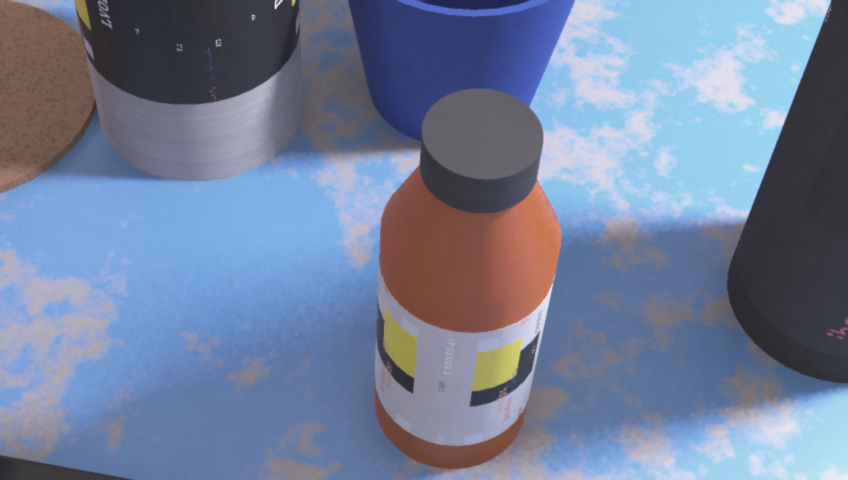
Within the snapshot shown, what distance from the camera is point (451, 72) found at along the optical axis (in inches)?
17.64

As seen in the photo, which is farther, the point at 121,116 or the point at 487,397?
the point at 121,116

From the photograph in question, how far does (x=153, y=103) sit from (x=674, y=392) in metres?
0.198

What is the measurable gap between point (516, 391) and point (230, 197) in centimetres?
14.2

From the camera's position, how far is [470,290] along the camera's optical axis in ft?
1.102

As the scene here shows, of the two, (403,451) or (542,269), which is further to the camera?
(403,451)

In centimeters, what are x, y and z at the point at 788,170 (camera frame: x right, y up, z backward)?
(10.9, 2.1, -39.3)

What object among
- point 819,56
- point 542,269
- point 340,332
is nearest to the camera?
point 542,269

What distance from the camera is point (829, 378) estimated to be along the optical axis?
433mm

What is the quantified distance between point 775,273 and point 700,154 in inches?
3.51

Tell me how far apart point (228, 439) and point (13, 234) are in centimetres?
11.3

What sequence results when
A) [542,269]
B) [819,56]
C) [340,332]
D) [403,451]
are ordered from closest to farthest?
[542,269], [819,56], [403,451], [340,332]

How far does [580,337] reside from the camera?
1.445 ft

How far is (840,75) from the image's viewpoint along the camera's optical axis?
355 millimetres

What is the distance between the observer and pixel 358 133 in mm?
492

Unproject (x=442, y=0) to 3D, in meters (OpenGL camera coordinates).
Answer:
(0.007, 0.094, -0.516)

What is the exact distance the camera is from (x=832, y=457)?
0.417 metres

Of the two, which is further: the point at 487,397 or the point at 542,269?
the point at 487,397

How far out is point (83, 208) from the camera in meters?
0.464

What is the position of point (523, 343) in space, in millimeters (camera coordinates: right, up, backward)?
(27, -29, -363)

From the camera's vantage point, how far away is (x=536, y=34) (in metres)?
0.441

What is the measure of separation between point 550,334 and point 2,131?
21.2 centimetres

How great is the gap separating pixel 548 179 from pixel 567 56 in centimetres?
6.6
